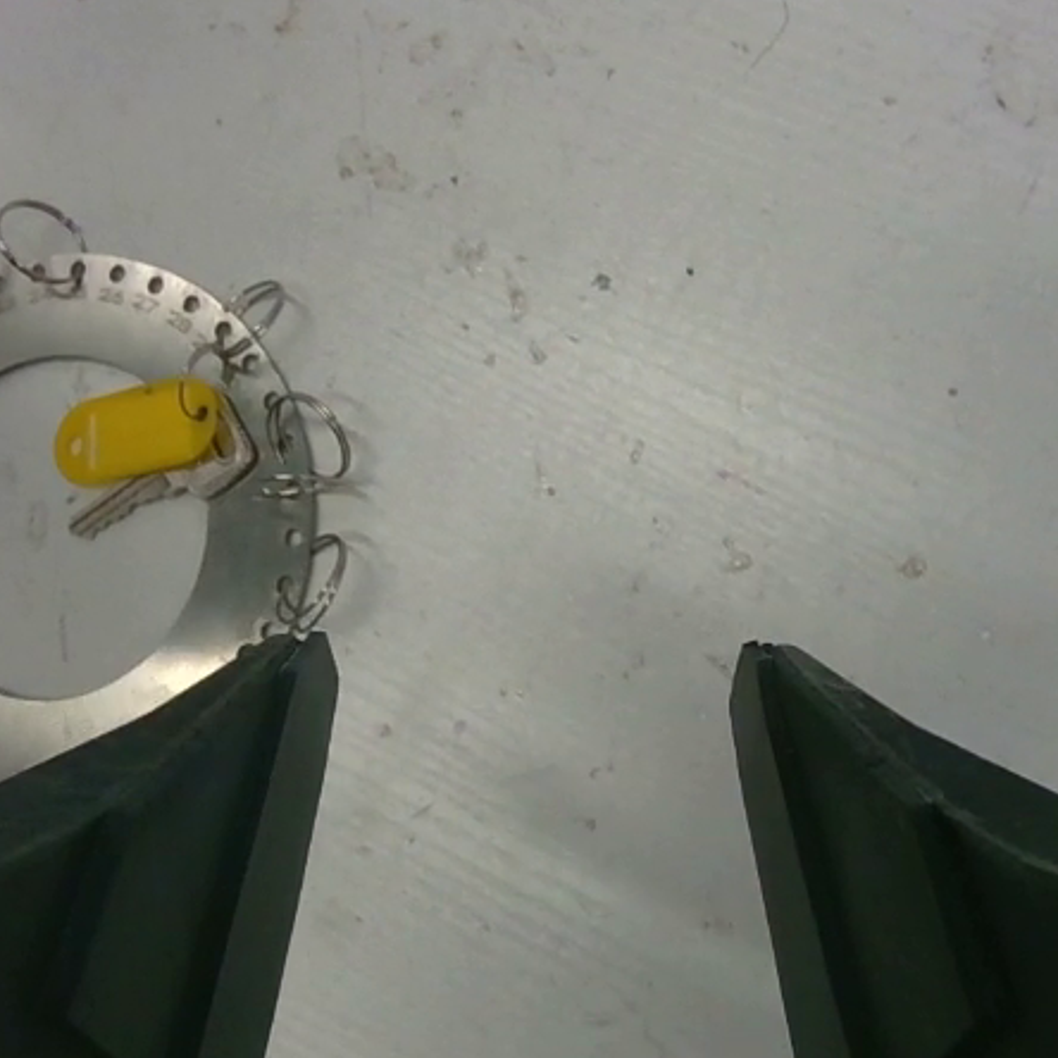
To grasp the small yellow-headed key, what opening width is needed (meters)? Round it. Number only. Answer: 0.02
